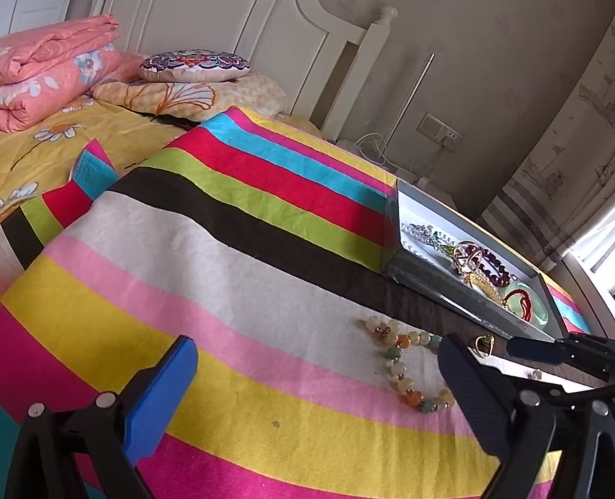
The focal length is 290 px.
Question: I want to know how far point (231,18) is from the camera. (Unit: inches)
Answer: Estimated at 33.9 inches.

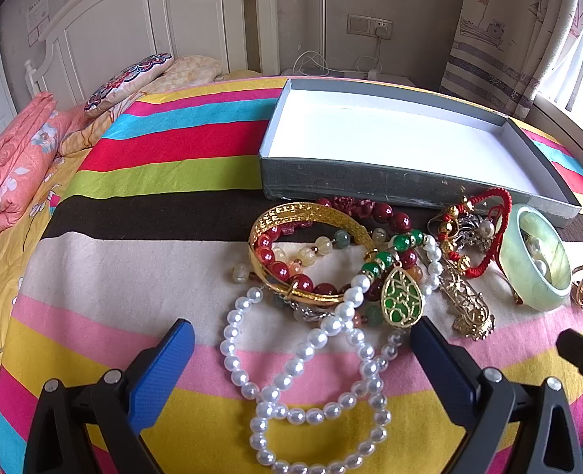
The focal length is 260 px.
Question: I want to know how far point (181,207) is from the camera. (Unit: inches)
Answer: Estimated at 6.7 inches.

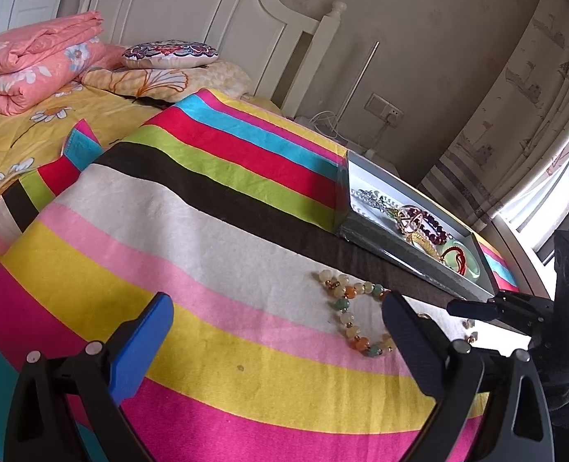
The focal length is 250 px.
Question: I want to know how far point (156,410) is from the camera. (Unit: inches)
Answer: Estimated at 3.4 inches.

